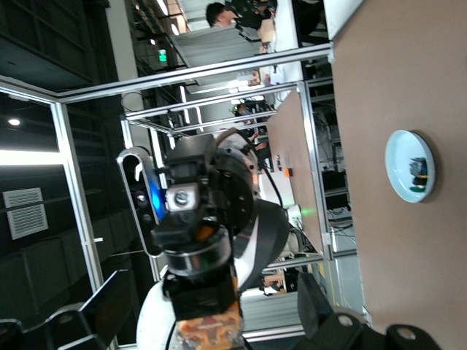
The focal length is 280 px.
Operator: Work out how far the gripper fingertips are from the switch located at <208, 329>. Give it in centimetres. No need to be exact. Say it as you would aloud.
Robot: three centimetres
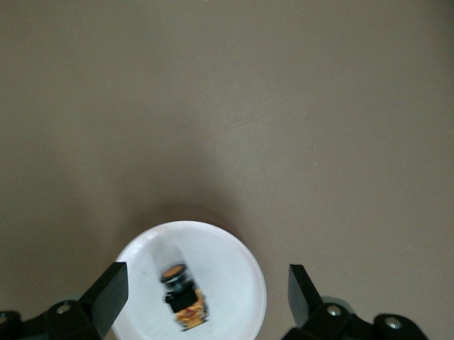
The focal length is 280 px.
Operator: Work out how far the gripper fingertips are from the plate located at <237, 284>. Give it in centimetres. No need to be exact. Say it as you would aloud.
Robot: nineteen centimetres
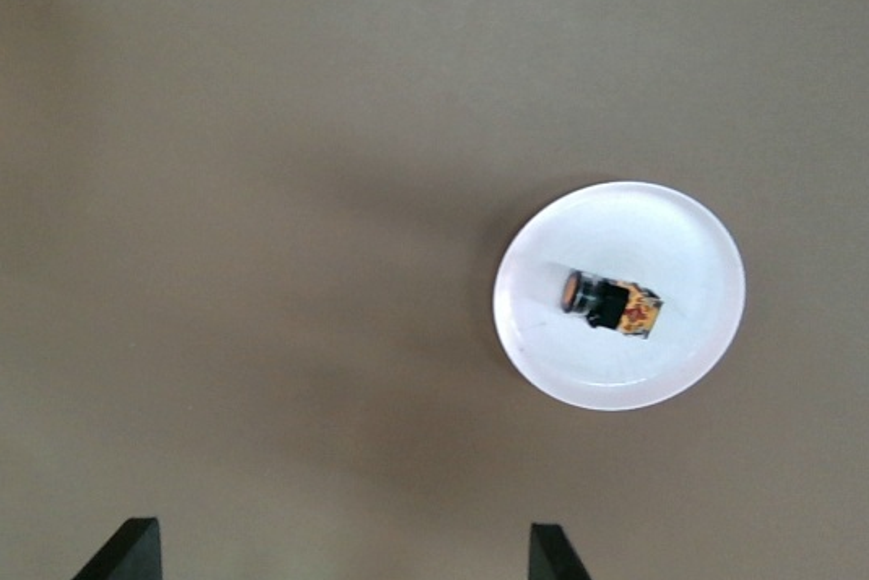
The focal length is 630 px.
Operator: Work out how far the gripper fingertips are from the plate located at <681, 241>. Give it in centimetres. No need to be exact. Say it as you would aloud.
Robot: forty centimetres
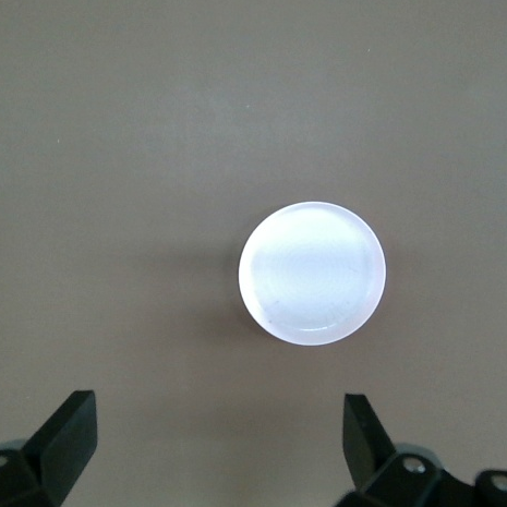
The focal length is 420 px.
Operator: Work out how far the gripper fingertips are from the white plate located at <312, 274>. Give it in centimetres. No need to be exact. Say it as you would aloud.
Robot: forty centimetres
